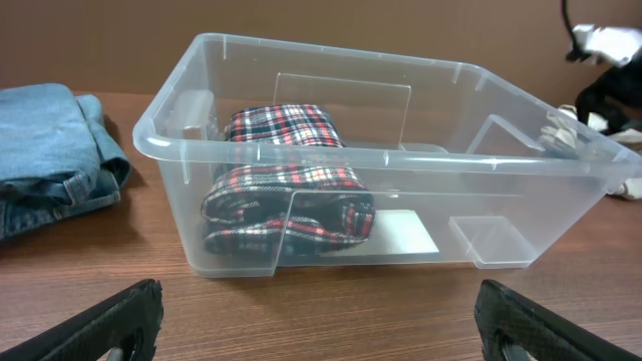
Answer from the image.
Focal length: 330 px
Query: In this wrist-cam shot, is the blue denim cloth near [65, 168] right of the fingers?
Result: no
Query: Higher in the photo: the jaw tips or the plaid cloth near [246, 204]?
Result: the plaid cloth near [246, 204]
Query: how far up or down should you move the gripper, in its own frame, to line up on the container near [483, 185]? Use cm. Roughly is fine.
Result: down by 4
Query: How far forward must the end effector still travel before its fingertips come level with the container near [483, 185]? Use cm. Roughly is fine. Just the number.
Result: 15
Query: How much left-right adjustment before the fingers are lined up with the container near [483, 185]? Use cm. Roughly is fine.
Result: right by 12
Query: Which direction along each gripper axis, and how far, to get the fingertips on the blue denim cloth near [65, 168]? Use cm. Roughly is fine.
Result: left by 20, down by 3, forward by 15
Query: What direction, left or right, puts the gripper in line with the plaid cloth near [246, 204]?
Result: left
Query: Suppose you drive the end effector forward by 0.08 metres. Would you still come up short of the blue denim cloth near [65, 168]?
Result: yes
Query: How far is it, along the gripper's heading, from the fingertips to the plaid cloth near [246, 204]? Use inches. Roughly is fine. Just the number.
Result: 5
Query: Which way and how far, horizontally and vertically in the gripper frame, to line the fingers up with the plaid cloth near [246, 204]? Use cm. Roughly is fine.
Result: left by 5, down by 4
